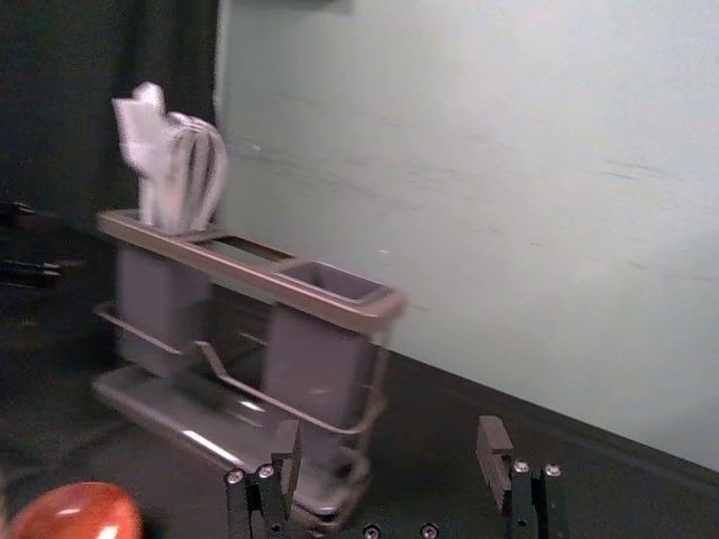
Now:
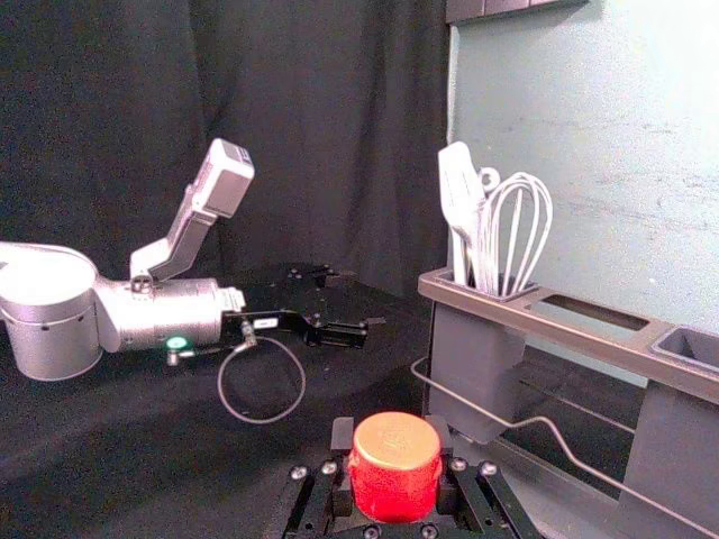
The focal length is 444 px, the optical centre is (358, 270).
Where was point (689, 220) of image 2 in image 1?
[408, 201]
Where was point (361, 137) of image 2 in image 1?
[115, 82]
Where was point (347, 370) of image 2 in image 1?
[55, 323]
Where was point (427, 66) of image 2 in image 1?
[195, 21]
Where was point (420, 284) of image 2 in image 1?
[102, 221]
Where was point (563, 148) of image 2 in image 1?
[318, 127]
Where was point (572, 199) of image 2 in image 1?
[324, 175]
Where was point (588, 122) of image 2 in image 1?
[338, 107]
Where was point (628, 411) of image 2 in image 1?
hidden
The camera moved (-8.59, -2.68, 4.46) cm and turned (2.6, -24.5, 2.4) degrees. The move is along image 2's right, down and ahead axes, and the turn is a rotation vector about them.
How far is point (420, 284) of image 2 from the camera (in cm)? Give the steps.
Same point in image 1: (102, 221)
Lens distortion: small
With the camera's turn undone = (102, 221) rotated by (-2.6, 24.5, -2.4) degrees = (315, 252)
Disparity in x = 315 - 420 = -105 px
Pixels from centre = 315 - 358 = -43 px
Depth = (focal length * move right - pixels from centre * move ahead) / disparity = (444 * (-8.59) - (-43) * 4.46) / (-105) = (-3813.96 - (-191.78)) / (-105) = -3622.18 / (-105) = 34.5 cm
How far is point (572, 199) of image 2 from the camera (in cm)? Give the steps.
Same point in image 1: (324, 175)
Lens distortion: small
With the camera's turn undone = (324, 175) rotated by (-2.6, 24.5, -2.4) degrees = (516, 189)
Disparity in x = 516 - 572 = -56 px
Pixels from centre = 516 - 358 = 158 px
Depth = (focal length * move right - pixels from centre * move ahead) / disparity = (444 * (-8.59) - 158 * 4.46) / (-56) = (-3813.96 - 704.68) / (-56) = -4518.64 / (-56) = 80.7 cm
